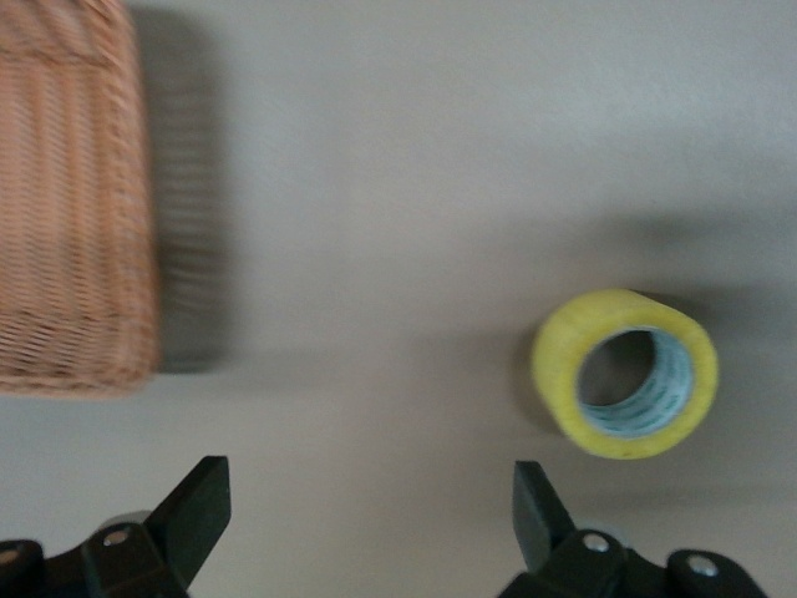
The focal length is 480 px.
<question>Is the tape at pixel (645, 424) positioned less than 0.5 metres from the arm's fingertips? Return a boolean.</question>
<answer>True</answer>
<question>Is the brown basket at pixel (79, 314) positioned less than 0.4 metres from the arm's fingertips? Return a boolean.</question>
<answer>True</answer>
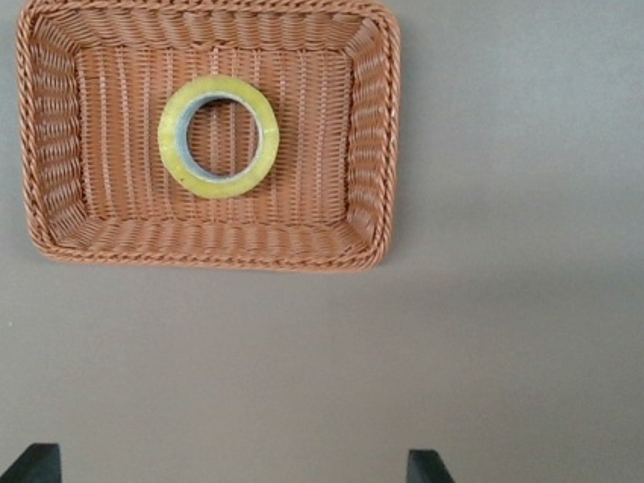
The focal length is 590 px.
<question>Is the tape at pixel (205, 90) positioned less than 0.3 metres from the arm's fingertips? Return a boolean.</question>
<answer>False</answer>
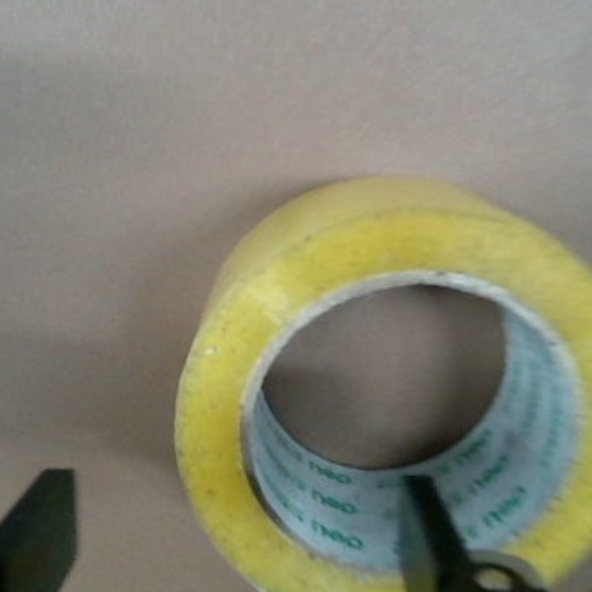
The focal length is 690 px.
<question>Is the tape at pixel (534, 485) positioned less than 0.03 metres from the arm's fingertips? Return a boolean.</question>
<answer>False</answer>
